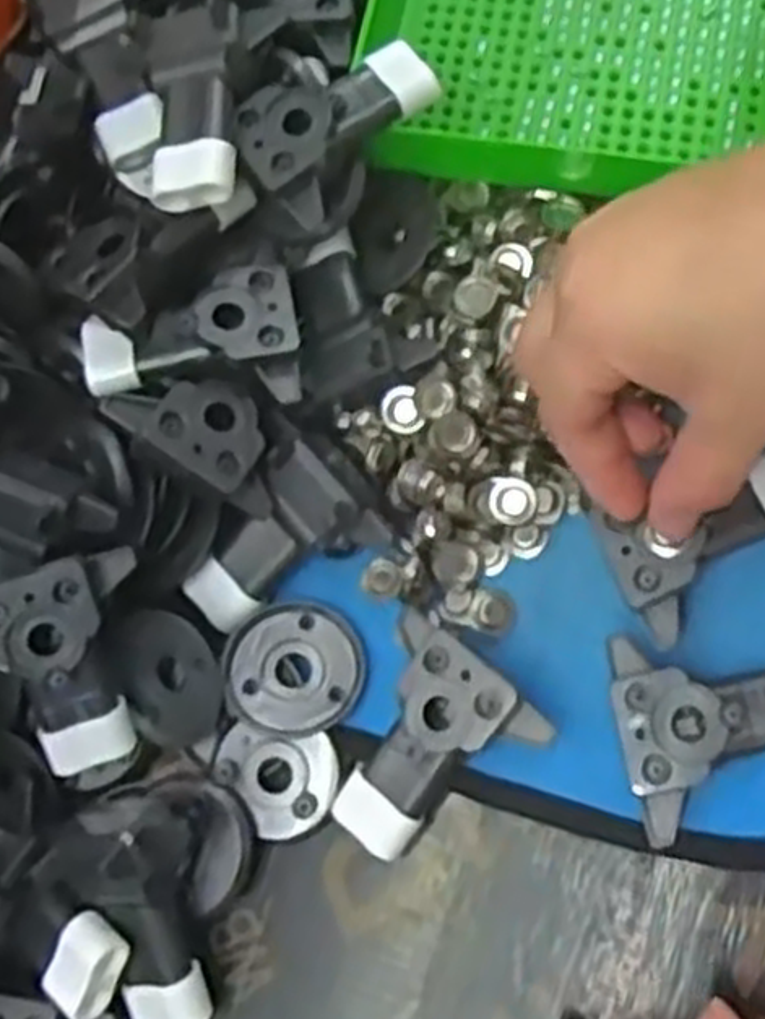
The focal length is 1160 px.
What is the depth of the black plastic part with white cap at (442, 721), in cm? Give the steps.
Endpoints: (488, 663), (338, 824)
True size ≈ 6.5 cm
Size in the image = sqrt((488 - 338)^2 + (824 - 663)^2) = 220 px
Depth = focal length * true size / size in the image = 1160 * 6.5 / 220 = 34.3 cm
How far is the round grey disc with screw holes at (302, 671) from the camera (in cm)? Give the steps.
Endpoints: (223, 670), (364, 670)
True size ≈ 4.4 cm
Size in the image = 364 - 223 = 141 px
Depth = focal length * true size / size in the image = 1160 * 4.4 / 141 = 36.2 cm
